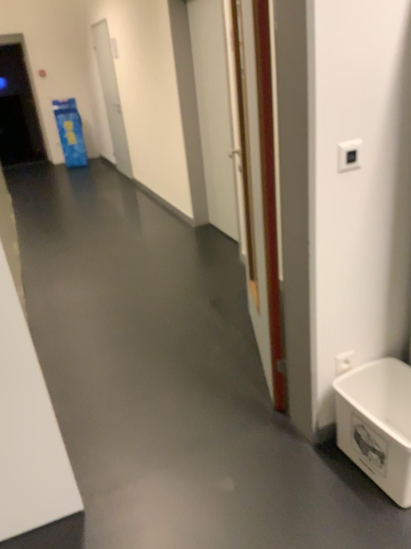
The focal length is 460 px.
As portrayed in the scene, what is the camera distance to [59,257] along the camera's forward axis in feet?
13.3

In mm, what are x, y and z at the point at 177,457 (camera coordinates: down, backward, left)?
(745, -1905, 112)

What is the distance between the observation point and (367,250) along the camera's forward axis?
1.70 metres

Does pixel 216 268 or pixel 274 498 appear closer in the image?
pixel 274 498

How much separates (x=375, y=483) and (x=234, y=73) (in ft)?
5.33

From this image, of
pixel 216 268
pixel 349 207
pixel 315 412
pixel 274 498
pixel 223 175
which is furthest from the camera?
pixel 223 175

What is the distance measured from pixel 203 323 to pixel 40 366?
0.96 metres

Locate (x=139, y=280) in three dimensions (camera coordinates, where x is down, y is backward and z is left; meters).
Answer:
(0.05, -3.47, 0.49)

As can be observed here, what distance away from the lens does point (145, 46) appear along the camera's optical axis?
452 centimetres

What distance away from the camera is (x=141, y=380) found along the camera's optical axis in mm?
2394

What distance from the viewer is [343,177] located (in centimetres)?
153

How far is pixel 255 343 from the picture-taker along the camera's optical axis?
100 inches

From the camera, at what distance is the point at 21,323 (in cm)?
141

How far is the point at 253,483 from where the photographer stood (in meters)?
1.76

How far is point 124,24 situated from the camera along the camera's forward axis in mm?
4929

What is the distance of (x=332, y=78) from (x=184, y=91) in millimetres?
2863

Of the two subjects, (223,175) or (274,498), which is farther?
(223,175)

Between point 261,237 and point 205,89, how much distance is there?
2393 millimetres

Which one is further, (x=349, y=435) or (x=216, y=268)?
(x=216, y=268)

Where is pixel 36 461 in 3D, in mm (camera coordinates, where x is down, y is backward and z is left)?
(643, -1607, 583)

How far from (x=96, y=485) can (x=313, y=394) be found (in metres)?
0.91

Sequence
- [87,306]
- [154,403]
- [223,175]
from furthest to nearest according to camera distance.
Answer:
[223,175], [87,306], [154,403]

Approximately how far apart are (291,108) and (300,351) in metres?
0.87
